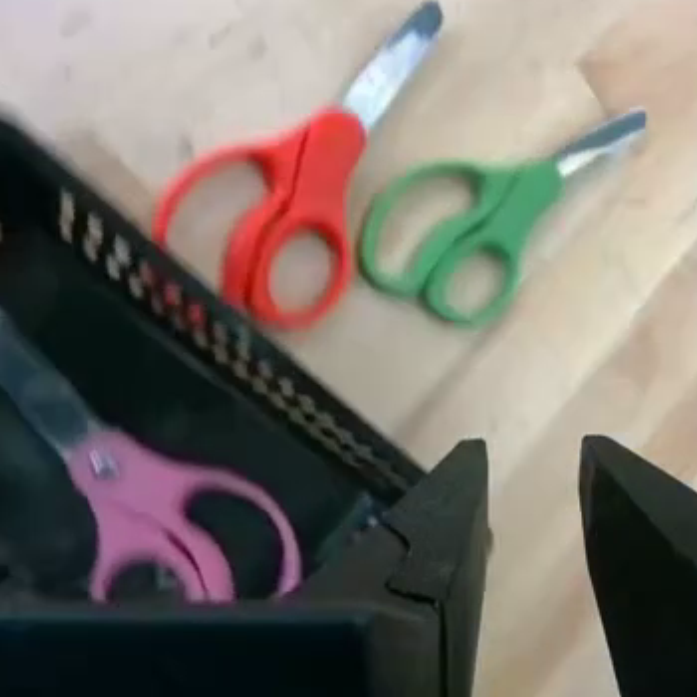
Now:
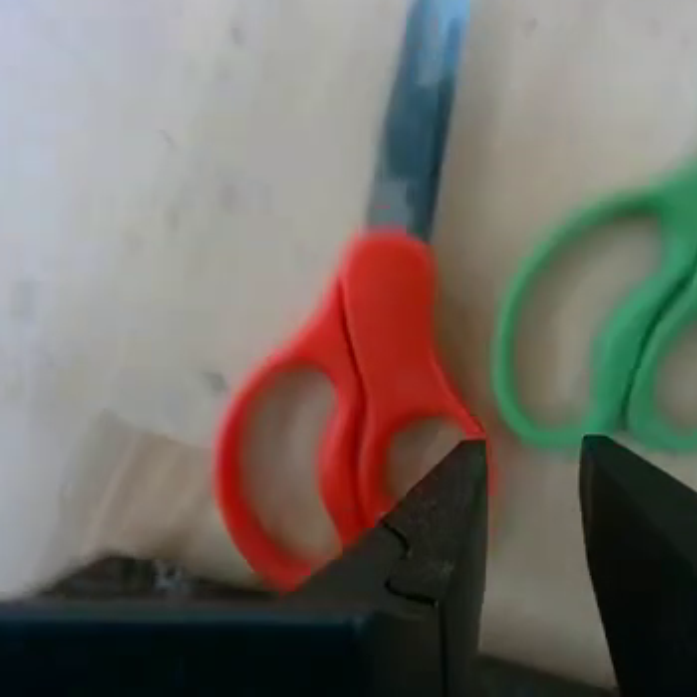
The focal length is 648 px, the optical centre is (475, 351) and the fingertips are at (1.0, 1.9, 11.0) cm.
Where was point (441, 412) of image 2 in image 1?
[333, 235]
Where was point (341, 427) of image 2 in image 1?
[267, 210]
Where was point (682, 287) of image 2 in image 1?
[477, 228]
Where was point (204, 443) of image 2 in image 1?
[152, 182]
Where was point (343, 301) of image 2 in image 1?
[306, 139]
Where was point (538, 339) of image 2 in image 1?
[396, 222]
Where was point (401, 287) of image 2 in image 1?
[344, 148]
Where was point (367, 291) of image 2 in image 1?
[323, 141]
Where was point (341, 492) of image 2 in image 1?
[243, 260]
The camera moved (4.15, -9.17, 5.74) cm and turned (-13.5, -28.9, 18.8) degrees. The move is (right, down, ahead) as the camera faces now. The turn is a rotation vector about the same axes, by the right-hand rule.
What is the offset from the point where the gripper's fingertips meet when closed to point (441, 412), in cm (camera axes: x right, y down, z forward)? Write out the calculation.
Same point in image 1: (333, 235)
Lens distortion: small
Without the rotation = (333, 235) rotated by (13.5, 28.9, -18.8) degrees = (604, 67)
Disparity in y = 67 - 412 = -345 px
Pixels from centre = 67 - 351 = -284 px
Depth = (focal length · move down - pixels from centre · move ahead) / disparity = (648 · (-9.17) - (-284) · 5.74) / (-345) = (-5942.16 - (-1630.16)) / (-345) = -4312 / (-345) = 12.5 cm
Right of the camera = (x - centre x) · depth / focal length = (441 - 475) · 12.5 / 648 = -0.7 cm
Down from the camera = (y - centre y) · depth / focal length = (412 - 351) · 12.5 / 648 = 1.2 cm
From the fingertips = (right, down, depth) - fingertips = (-0.7, 1.2, 12.5) - (1.0, 1.9, 11.0) = (-1.7, -0.7, 1.5) cm
Would the fingertips close on that exact spot? no
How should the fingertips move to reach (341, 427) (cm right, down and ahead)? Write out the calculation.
Same point in image 1: (267, 210)
Lens distortion: small
Without the rotation = (267, 210) rotated by (13.5, 28.9, -18.8) degrees = (534, 74)
Disparity in y = 74 - 427 = -353 px
Pixels from centre = 74 - 351 = -277 px
Depth = (focal length · move down - pixels from centre · move ahead) / disparity = (648 · (-9.17) - (-277) · 5.74) / (-353) = (-5942.16 - (-1589.98)) / (-353) = -4352.18 / (-353) = 12.3 cm
Right of the camera = (x - centre x) · depth / focal length = (341 - 475) · 12.3 / 648 = -2.5 cm
Down from the camera = (y - centre y) · depth / focal length = (427 - 351) · 12.3 / 648 = 1.4 cm
From the fingertips = (right, down, depth) - fingertips = (-2.5, 1.4, 12.3) - (1.0, 1.9, 11.0) = (-3.5, -0.5, 1.3) cm
Would the fingertips close on that exact spot? maybe
